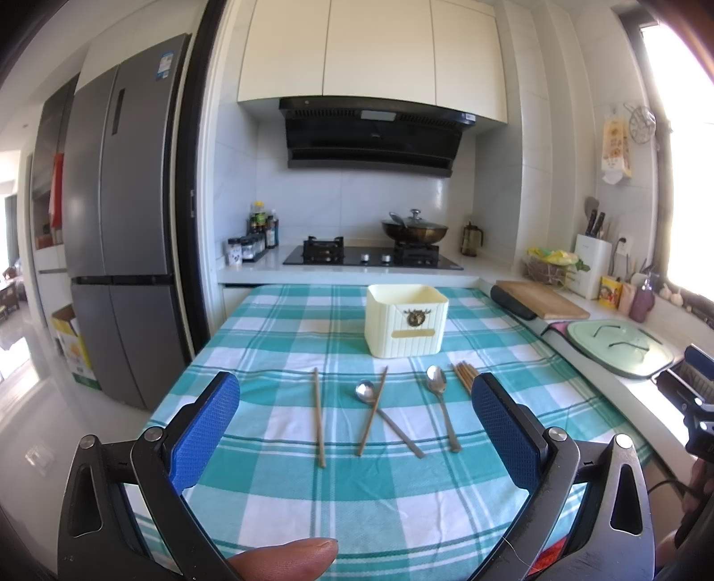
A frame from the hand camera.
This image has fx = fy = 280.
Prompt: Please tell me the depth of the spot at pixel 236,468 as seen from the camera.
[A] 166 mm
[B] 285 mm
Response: B

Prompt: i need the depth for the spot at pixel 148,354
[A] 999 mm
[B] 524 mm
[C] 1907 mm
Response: A

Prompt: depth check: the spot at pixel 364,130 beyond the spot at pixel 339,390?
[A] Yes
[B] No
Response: A

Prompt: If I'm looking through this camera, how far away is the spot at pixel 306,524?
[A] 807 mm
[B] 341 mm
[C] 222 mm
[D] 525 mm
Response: C

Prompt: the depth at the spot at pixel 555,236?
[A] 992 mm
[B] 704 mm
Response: A

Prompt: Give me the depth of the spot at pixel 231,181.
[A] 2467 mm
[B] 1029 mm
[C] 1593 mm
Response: B

